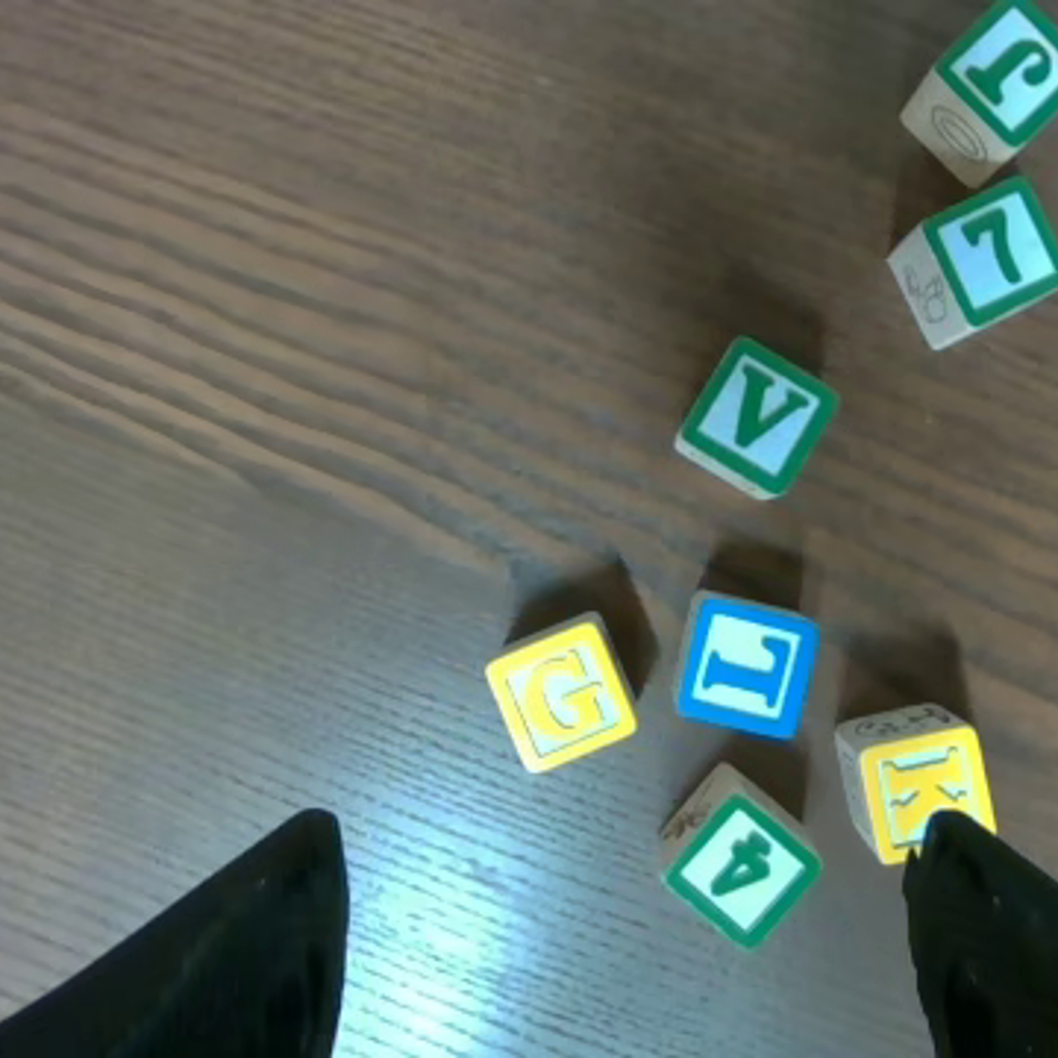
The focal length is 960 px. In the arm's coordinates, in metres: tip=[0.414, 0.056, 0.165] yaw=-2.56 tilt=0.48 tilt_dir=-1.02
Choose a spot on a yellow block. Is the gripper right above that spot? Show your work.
Yellow block: pixel (559, 686)
Going straight down, the gripper lands at: (607, 681)
Gap right in the image: about -0.012 m
Gap up in the image: about -0.002 m
Image right, in the arm's axes = (cos(yaw), sin(yaw)) = (cos(-2.56), sin(-2.56)) = (-0.836, -0.549)
Image up, in the arm's axes = (-sin(yaw), cos(yaw)) = (0.549, -0.836)
Move = gap right * image right + gap up * image up = -0.012 * (-0.836, -0.549) + (-0.002) * (0.549, -0.836) = (0.009, 0.008) m
New position = tip + move = (0.414, 0.056) + (0.009, 0.008) = (0.423, 0.064) m
Length of the move = sqrt(0.009^2 + 0.008^2) = 0.012 m
Lined up (within 0.02 m)? 0.012 < 0.02, so yes
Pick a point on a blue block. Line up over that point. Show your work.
Blue block: pixel (747, 662)
Going straight down, the gripper lands at: (607, 681)
Gap right in the image: about 0.034 m
Gap up in the image: about 0.005 m
Image right, in the arm's axes = (cos(yaw), sin(yaw)) = (cos(-2.56), sin(-2.56)) = (-0.836, -0.549)
Image up, in the arm's axes = (-sin(yaw), cos(yaw)) = (0.549, -0.836)
Move = gap right * image right + gap up * image up = 0.034 * (-0.836, -0.549) + 0.005 * (0.549, -0.836) = (-0.026, -0.023) m
New position = tip + move = (0.414, 0.056) + (-0.026, -0.023) = (0.388, 0.033) m
Length of the move = sqrt((-0.026)^2 + (-0.023)^2) = 0.035 m
Lined up before the move (within 0.02 m)? 0.035 >= 0.02, so no
